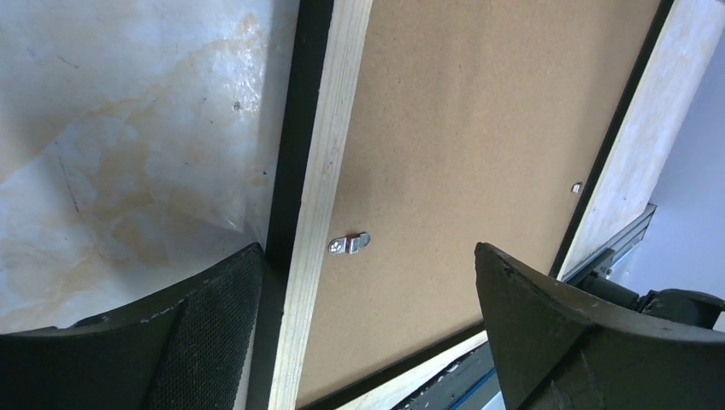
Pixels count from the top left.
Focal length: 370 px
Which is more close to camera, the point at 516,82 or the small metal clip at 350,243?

The small metal clip at 350,243, I think.

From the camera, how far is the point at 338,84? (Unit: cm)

13.1 centimeters from the camera.

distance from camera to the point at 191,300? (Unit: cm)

The depth is 8.9 centimeters.

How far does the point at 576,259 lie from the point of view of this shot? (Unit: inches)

Depth: 18.6 inches.

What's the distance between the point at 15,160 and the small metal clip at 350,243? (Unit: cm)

~11.6 centimeters

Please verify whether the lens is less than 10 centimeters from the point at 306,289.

Nope

